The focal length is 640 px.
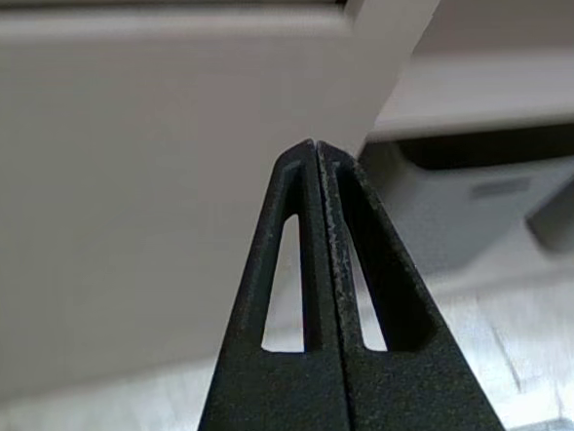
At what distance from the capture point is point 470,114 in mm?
519

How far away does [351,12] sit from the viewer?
13.59 inches

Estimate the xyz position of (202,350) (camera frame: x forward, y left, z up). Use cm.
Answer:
(74.6, 10.0, -15.7)

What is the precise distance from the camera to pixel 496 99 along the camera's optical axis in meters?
0.535

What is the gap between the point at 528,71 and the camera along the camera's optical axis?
0.566 metres

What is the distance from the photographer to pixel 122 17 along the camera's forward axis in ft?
0.988

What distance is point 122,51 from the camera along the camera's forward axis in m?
0.305

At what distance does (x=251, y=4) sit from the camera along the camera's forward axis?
0.332m

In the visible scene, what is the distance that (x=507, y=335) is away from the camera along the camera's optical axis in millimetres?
942

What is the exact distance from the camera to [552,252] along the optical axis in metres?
0.998

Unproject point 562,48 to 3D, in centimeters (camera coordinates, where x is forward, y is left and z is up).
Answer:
(59.6, -25.8, 15.7)

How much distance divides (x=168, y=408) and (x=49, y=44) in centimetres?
56.8

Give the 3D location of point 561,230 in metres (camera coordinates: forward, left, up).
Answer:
(0.954, -0.405, -0.021)
